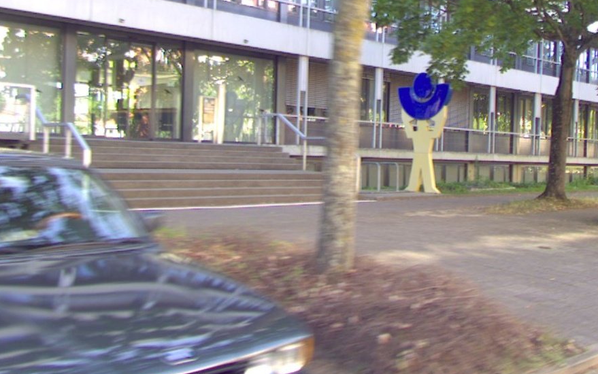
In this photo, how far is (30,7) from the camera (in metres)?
16.2

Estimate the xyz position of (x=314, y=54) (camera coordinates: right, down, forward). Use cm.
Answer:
(53, -427, 2244)

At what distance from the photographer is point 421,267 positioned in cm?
797

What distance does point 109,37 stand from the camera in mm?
19844

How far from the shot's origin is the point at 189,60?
2064cm

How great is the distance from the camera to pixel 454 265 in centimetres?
821

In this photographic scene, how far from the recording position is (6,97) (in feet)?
57.7

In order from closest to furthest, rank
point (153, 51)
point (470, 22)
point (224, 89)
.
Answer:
point (470, 22) → point (224, 89) → point (153, 51)

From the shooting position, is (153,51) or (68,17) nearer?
(68,17)

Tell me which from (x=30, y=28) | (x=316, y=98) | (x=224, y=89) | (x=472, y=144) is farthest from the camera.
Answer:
(x=472, y=144)

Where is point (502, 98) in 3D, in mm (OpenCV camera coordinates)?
(10139, -4228, 33612)

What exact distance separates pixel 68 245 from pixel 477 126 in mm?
26948

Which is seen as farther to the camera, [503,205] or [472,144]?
[472,144]

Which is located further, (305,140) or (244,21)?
(305,140)

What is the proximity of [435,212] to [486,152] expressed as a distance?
15.8 meters

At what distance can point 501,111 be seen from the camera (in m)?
33.6

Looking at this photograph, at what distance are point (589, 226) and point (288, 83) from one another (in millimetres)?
12539

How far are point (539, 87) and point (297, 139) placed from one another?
598 inches

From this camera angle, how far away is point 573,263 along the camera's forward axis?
8795mm

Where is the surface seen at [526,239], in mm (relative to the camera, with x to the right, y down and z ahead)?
(3582, 794, 10687)

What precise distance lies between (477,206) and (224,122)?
9547 millimetres

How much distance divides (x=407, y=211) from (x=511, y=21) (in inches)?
168

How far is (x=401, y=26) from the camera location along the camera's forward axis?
1430 cm
